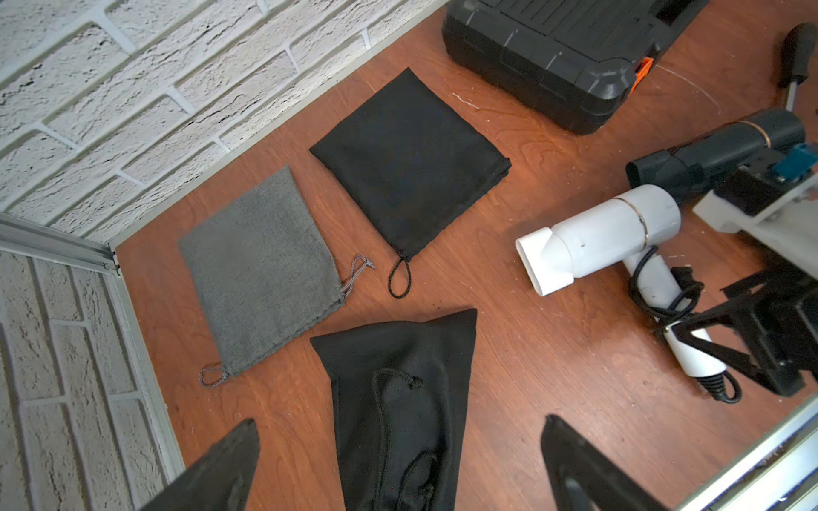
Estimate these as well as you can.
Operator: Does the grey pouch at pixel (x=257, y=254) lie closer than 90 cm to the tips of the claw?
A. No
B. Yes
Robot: B.
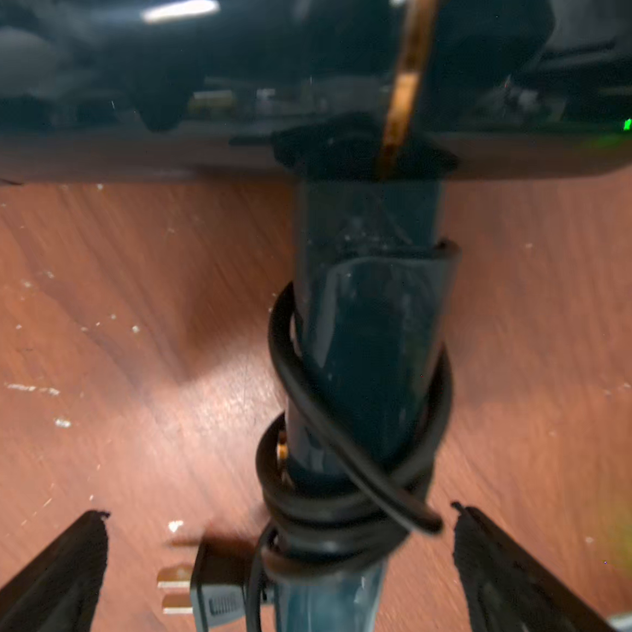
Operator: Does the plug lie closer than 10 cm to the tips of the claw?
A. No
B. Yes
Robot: B.
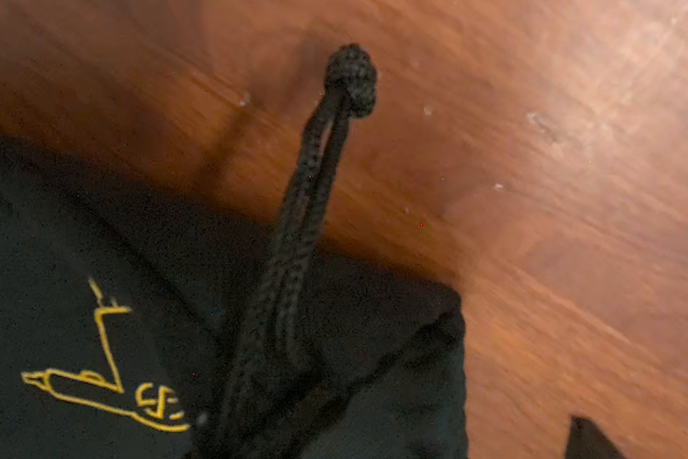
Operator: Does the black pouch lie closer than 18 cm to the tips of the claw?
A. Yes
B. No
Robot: A.
